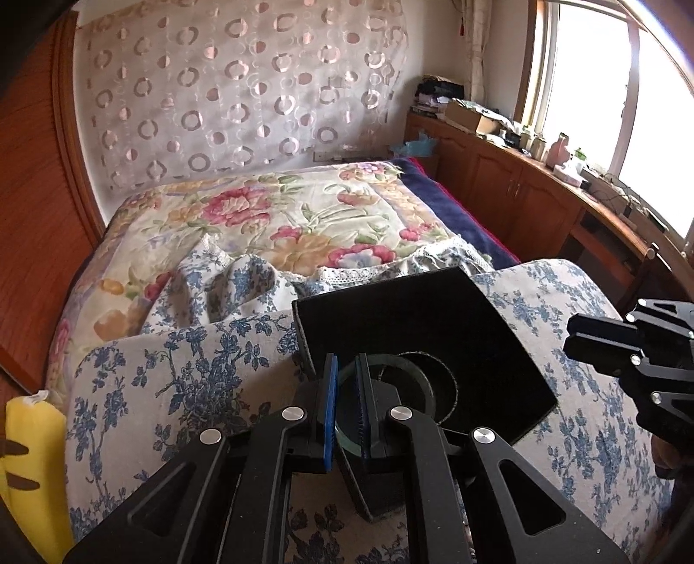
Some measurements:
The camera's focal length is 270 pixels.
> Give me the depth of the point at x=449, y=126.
About 142.6 cm.
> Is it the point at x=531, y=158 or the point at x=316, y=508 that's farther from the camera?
The point at x=531, y=158.
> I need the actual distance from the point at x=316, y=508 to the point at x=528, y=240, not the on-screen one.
About 149.5 cm.
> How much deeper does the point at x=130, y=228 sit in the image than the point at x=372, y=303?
About 54.2 cm.
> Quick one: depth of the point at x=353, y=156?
About 187.4 cm.
